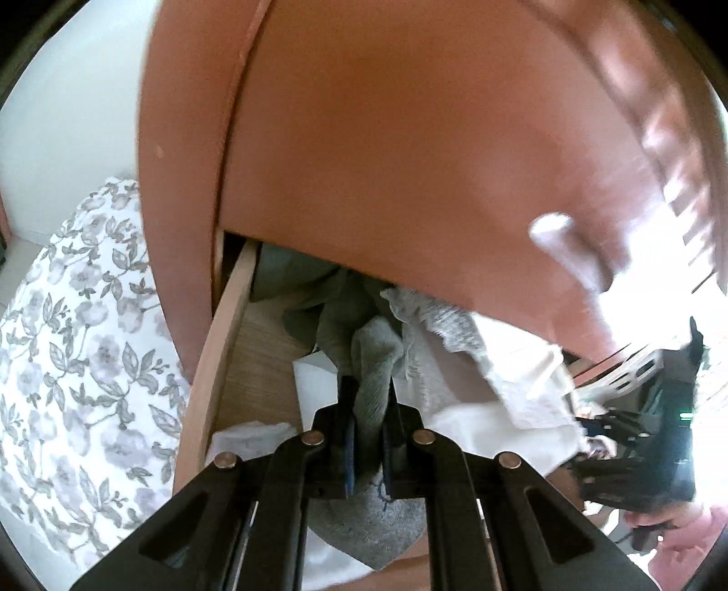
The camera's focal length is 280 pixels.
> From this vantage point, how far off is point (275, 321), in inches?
8.1 in
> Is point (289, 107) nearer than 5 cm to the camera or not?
no
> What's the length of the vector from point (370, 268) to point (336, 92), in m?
0.086 m
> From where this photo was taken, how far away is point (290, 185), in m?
0.101 m
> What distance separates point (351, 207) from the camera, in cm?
11.0 cm
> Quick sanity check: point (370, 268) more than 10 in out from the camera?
no
